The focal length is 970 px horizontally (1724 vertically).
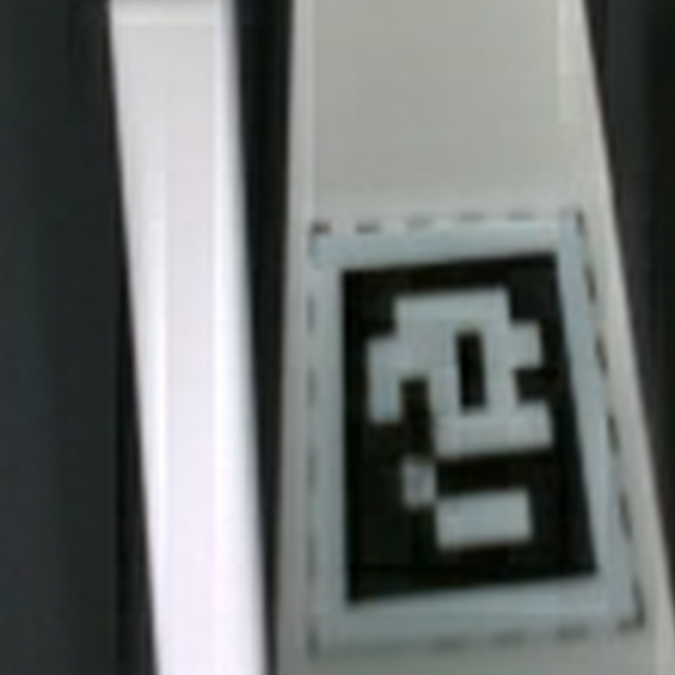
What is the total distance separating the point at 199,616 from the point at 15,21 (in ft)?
0.266

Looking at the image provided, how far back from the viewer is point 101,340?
0.226 metres

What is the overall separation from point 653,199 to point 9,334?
0.491ft

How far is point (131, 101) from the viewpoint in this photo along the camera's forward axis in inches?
7.31

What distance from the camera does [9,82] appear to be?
215mm

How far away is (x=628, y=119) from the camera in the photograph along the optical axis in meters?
0.222

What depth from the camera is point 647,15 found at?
218mm

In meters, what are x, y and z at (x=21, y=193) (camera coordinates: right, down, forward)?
(-0.069, -0.018, 0.219)

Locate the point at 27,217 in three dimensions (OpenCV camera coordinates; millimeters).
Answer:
(-68, -15, 221)

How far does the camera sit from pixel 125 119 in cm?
18.7

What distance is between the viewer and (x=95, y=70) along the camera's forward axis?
215 mm

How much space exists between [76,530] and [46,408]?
0.018 m

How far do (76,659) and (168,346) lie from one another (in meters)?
0.069

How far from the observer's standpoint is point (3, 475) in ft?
0.759

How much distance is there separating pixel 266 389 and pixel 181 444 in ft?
0.111

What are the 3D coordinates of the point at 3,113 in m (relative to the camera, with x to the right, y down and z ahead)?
(-0.072, -0.027, 0.216)

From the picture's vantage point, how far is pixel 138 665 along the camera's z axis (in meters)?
0.242
